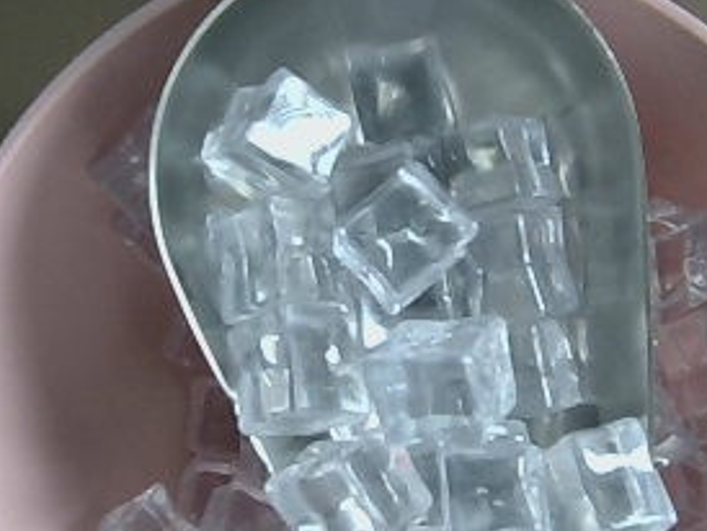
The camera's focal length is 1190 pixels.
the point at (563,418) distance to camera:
24.5 centimetres
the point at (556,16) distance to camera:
23.4 centimetres
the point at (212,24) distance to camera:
23.2 centimetres
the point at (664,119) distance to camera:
27.3 centimetres
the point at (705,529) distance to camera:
28.1 centimetres
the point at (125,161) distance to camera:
27.7 centimetres
